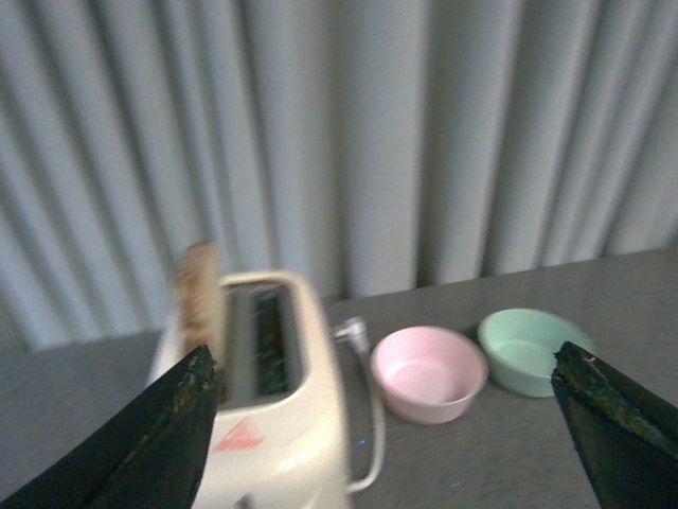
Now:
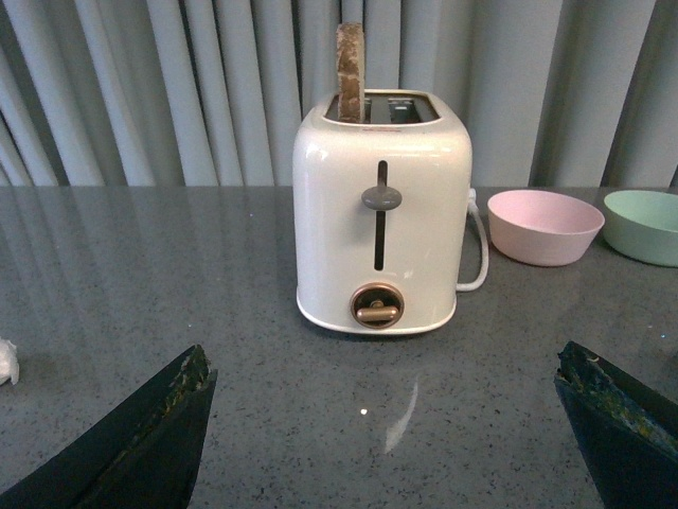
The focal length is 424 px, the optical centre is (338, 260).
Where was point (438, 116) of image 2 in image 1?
[306, 378]
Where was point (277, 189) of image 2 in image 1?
[148, 336]
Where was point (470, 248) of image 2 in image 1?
[362, 408]
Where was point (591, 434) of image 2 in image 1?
on the gripper
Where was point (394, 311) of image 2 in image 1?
out of view
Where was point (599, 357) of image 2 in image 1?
on the gripper
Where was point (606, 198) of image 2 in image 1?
[482, 325]
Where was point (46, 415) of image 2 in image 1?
out of view
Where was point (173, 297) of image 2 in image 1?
out of view
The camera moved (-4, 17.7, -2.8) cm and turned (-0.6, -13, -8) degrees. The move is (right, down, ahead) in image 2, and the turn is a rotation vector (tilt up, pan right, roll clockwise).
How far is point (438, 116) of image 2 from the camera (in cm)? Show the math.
Same point in image 1: (306, 378)
Lens distortion: small
Without the rotation = (306, 378) rotated by (0.6, 13, 8) degrees = (386, 375)
Parallax in y = 375 − 116 = 259 px
Pixels from centre = 375 − 260 = 115 px
Depth = (focal length × move down − pixels from centre × move ahead) ÷ parallax = (424 × 17.7 − 115 × (-2.8)) ÷ 259 = (7504.8 − (-322)) ÷ 259 = 7826.8 ÷ 259 = 30.2 cm
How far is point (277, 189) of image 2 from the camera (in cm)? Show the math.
Same point in image 1: (148, 336)
Lens distortion: small
Without the rotation = (148, 336) rotated by (0.6, 13, 8) degrees = (247, 307)
Parallax in y = 307 − 189 = 118 px
Pixels from centre = 307 − 260 = 47 px
Depth = (focal length × move down − pixels from centre × move ahead) ÷ parallax = (424 × 17.7 − 47 × (-2.8)) ÷ 118 = (7504.8 − (-131.6)) ÷ 118 = 7636.4 ÷ 118 = 64.7 cm
